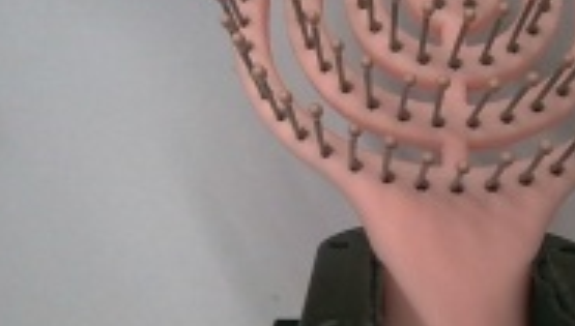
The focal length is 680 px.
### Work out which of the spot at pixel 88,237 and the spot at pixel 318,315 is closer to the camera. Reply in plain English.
Between the spot at pixel 88,237 and the spot at pixel 318,315, the one closer to the camera is the spot at pixel 318,315.

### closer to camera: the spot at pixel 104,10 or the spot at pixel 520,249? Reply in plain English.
Comparing the spot at pixel 104,10 with the spot at pixel 520,249, the nearer to the camera is the spot at pixel 520,249.

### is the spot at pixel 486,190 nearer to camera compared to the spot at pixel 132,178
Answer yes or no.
Yes

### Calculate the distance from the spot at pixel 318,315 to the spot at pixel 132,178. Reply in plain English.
The spot at pixel 318,315 and the spot at pixel 132,178 sit about 10.3 cm from each other.

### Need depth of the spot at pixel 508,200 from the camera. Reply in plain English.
The spot at pixel 508,200 lies at roughly 7.9 cm from the camera.

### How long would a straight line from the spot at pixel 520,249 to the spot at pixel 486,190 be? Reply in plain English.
A straight line from the spot at pixel 520,249 to the spot at pixel 486,190 would be 0.9 cm long.

